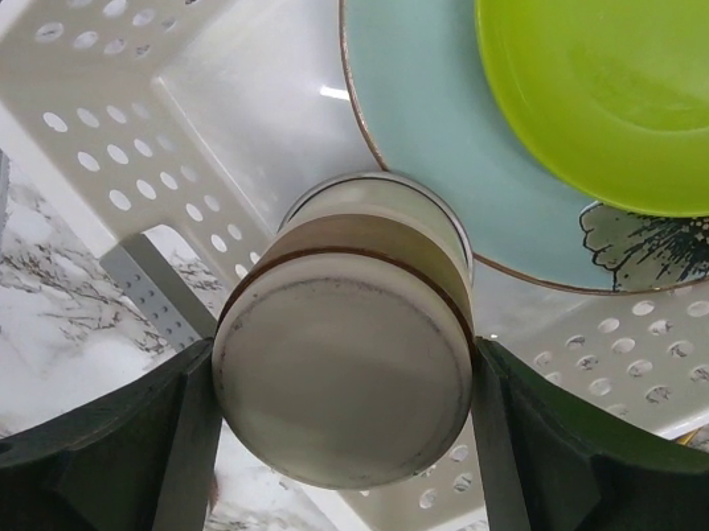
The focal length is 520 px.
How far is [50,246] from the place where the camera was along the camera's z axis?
0.26 meters

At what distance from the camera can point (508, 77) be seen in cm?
18.2

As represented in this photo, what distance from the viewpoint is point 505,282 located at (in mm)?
230

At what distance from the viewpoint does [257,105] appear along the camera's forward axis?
221 millimetres

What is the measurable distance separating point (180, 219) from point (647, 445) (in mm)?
172

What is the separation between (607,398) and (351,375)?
119mm

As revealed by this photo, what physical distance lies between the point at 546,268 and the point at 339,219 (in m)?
0.11

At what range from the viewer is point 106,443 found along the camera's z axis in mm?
79

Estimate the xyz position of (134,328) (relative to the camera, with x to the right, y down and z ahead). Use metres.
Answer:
(-0.114, 0.033, 0.270)

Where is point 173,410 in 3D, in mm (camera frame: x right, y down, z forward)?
(-37, 30, 105)

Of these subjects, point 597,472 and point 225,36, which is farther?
point 225,36

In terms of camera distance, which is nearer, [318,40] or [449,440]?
[449,440]

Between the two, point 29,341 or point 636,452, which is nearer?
point 636,452

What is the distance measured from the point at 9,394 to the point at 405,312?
0.929 feet

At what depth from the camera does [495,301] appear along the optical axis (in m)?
0.23

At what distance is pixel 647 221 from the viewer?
0.20 meters

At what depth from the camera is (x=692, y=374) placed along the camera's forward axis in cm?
17.0

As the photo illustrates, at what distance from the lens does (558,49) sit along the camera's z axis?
0.18m

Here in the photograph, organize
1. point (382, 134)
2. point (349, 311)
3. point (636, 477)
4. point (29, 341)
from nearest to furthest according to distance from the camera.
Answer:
point (636, 477)
point (349, 311)
point (382, 134)
point (29, 341)

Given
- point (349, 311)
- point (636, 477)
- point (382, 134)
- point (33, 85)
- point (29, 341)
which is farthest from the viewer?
point (29, 341)

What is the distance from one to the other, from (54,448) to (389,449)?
0.07 meters

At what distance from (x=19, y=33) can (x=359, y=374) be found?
0.13 meters

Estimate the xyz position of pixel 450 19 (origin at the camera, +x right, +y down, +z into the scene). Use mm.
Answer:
(34, -86, 183)
